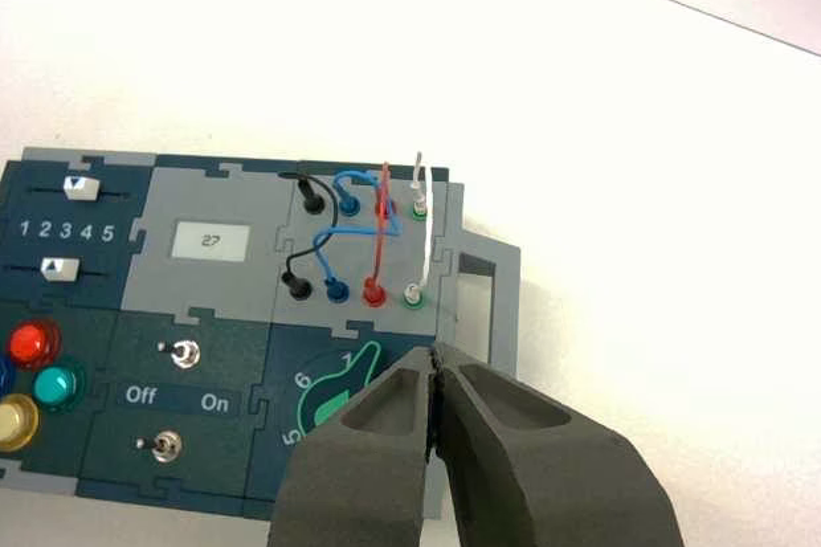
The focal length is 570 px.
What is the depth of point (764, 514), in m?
0.353
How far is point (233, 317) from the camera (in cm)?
34.3
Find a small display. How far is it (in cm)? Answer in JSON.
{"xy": [209, 240], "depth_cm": 36.0}
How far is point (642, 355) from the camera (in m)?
0.392
